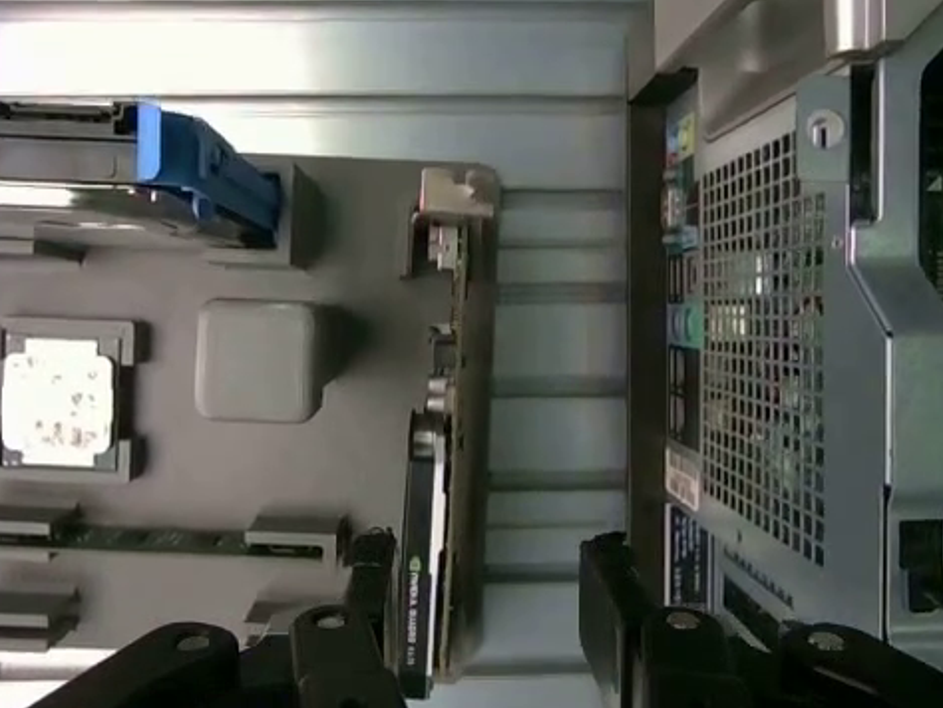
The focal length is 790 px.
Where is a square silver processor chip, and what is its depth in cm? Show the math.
Location: (56, 382)
Edges: (57, 339), (57, 466)
Span in the image = 466 - 339 = 127 px
True span ~ 5.0 cm
Depth = focal length * true span / span in the image = 790 * 5.0 / 127 = 31.1 cm
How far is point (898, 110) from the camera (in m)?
0.177
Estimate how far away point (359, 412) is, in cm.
32.5
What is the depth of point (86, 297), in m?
0.321
